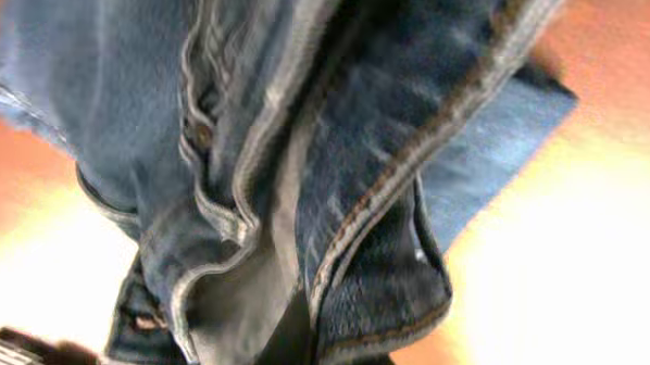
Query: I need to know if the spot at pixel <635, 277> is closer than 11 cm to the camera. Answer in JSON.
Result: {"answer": false}
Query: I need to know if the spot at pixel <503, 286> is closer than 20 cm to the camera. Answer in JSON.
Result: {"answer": false}
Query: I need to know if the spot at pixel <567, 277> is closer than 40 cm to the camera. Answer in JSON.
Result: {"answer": true}
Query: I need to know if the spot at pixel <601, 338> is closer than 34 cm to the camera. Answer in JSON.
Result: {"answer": true}
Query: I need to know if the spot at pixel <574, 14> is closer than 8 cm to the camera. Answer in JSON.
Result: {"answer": false}
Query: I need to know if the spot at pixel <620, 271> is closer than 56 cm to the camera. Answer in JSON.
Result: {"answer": true}
